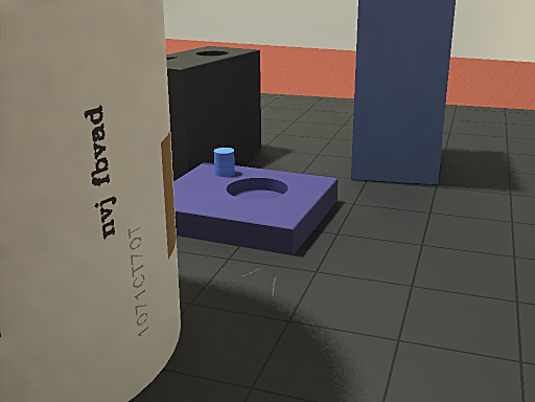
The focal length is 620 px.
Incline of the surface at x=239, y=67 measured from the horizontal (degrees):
90°
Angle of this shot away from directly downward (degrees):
68°
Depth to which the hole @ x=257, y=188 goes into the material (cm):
0.7 centimetres
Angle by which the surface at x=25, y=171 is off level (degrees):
89°
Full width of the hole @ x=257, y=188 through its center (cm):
3.3 centimetres
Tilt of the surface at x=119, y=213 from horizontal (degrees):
89°
